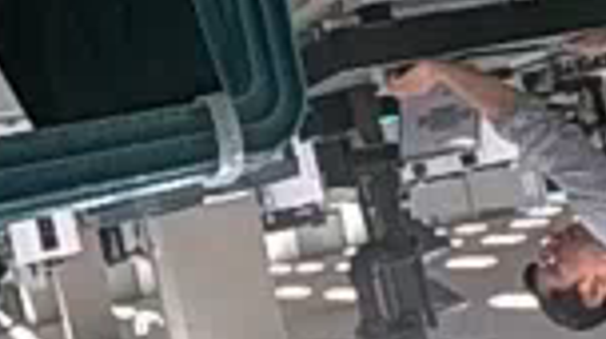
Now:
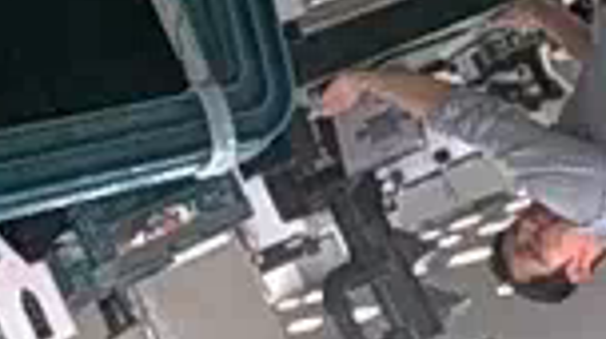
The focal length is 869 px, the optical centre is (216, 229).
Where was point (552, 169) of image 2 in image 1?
[600, 195]
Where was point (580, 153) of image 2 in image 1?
out of view
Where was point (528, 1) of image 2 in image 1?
out of view
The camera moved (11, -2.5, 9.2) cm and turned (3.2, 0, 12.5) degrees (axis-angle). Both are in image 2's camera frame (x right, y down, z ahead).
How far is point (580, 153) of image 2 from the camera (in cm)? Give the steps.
Same point in image 1: out of view, so can't triangulate
Depth ≈ 153.5 cm
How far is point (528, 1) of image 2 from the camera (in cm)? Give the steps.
Same point in image 1: out of view, so can't triangulate
Depth ≈ 200.8 cm
